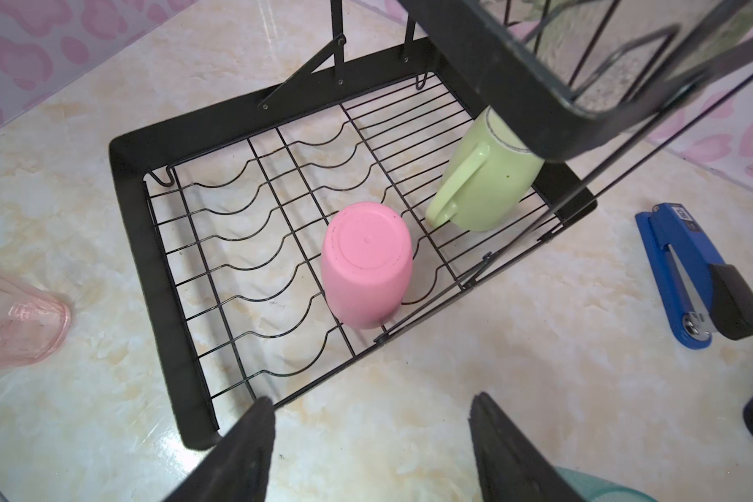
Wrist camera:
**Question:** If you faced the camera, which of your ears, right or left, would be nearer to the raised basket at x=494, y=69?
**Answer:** left

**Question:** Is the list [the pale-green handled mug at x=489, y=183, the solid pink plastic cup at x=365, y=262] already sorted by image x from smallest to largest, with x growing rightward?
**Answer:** no

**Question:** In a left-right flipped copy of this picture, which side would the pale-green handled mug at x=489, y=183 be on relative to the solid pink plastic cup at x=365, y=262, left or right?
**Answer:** left

